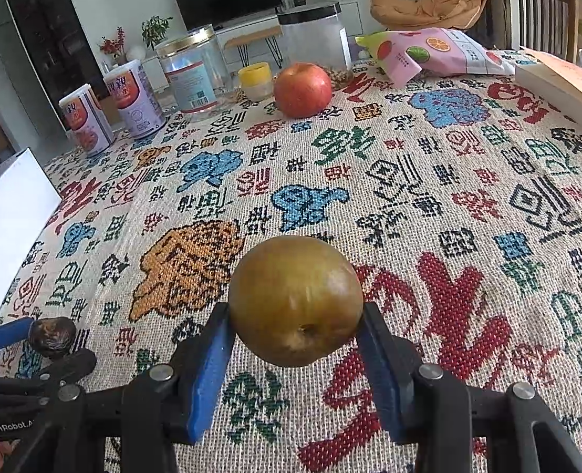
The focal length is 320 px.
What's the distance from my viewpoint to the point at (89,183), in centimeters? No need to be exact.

About 41 centimeters.

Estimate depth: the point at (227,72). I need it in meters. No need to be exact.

About 0.43 meters.

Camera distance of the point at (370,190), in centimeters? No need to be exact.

About 24 centimeters.

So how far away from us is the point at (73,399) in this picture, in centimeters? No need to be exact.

About 6 centimeters.

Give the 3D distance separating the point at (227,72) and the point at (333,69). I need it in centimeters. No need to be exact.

About 16 centimeters.

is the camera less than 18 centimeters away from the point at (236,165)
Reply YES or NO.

NO.

